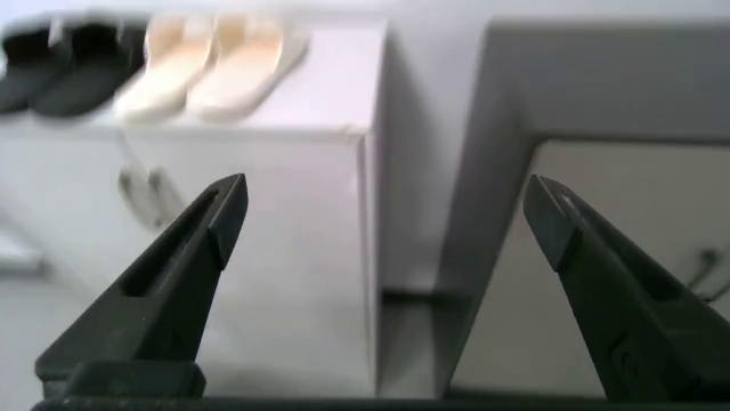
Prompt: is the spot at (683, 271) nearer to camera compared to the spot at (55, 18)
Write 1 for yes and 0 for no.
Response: 1

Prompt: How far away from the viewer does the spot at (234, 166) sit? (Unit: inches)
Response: 14.6 in

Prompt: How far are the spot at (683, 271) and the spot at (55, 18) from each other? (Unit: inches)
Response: 33.7 in

